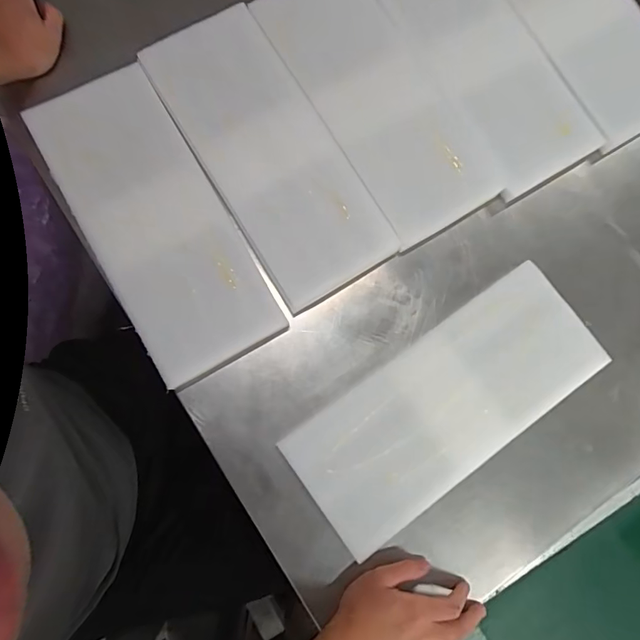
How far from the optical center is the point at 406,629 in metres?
0.45

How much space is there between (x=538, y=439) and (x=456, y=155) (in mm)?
374

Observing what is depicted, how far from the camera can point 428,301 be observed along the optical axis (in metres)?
0.56

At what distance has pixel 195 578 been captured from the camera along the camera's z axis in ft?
1.79

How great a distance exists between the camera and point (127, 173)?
21.80 inches

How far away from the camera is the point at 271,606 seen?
0.81 m

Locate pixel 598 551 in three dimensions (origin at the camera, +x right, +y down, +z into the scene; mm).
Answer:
(389, 322, 613)

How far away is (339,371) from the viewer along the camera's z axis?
538mm

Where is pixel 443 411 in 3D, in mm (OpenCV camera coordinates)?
(141, 104, 501)

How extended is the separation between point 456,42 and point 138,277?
0.52 m

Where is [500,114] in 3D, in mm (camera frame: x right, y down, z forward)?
(239, -272, 581)

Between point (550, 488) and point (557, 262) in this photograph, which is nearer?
point (550, 488)

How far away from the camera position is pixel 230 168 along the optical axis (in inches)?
22.08

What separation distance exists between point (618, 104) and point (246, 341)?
58.9 centimetres

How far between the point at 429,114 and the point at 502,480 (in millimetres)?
470

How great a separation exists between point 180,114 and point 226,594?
60.9cm

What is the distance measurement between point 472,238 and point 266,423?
35.5 centimetres

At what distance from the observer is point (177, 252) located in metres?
0.54

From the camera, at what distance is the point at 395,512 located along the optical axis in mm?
486

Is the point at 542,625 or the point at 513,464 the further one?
the point at 542,625
